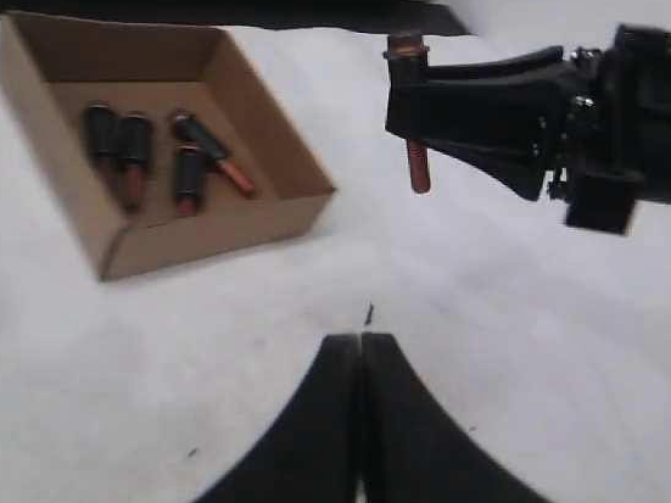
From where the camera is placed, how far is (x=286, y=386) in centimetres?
35.5

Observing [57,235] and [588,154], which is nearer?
[588,154]

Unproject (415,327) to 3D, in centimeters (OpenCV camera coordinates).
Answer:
(5.6, 5.3, 42.5)

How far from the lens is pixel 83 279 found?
344 millimetres

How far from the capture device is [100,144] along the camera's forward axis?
1.298ft

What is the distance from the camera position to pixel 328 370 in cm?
10.0

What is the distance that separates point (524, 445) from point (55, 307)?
0.297 m

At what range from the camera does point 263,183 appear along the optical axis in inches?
17.82

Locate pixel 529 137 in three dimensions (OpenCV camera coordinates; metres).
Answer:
(0.079, -0.047, 0.242)

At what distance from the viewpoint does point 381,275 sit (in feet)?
1.448

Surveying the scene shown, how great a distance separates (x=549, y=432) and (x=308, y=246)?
0.683 ft

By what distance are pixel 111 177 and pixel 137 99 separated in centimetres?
8.9

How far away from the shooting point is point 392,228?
0.478m

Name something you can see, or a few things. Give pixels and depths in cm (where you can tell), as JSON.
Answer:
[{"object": "copper bolt", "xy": [419, 166]}, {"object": "cardboard box", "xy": [224, 218], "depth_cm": 35.8}, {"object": "white cloth", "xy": [536, 345], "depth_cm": 46.6}]

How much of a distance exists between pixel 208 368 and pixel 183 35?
25.6 cm

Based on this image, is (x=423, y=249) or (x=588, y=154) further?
(x=423, y=249)

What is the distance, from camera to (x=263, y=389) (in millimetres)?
348
